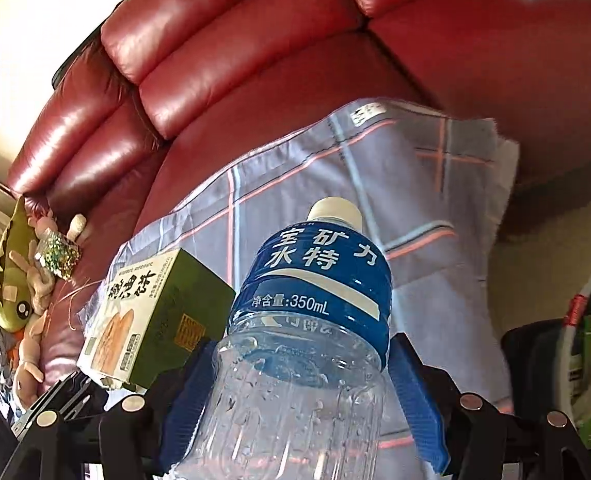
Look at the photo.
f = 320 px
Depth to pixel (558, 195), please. Approx. 41.8 centimeters.
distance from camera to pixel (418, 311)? Approx. 22.7 centimeters.
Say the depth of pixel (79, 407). Approx. 14.6 centimeters.
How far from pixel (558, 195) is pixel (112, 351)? Approx. 65.6 centimeters.
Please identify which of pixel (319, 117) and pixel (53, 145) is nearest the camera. Pixel (319, 117).
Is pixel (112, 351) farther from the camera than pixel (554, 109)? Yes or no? No.
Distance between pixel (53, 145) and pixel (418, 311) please Approx. 131.9 centimeters.
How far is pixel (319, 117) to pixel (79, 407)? Approx. 52.7 centimeters.
